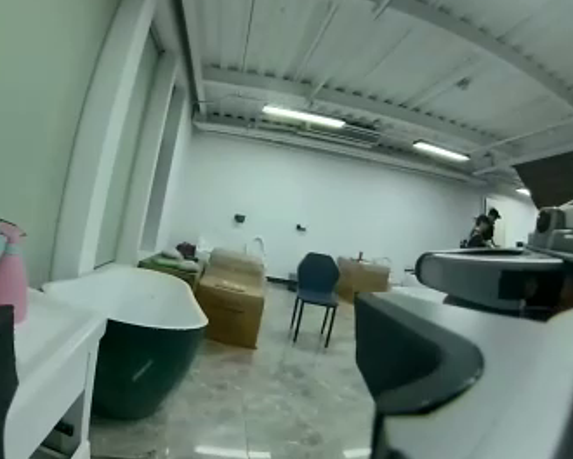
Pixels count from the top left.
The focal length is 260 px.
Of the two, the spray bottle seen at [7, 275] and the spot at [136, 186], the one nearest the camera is the spray bottle seen at [7, 275].
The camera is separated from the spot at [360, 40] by 7.5 feet.
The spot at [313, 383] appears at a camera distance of 6.2 feet.
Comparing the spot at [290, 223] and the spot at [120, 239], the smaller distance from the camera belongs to the spot at [120, 239].
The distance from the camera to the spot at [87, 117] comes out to 3.5 feet.
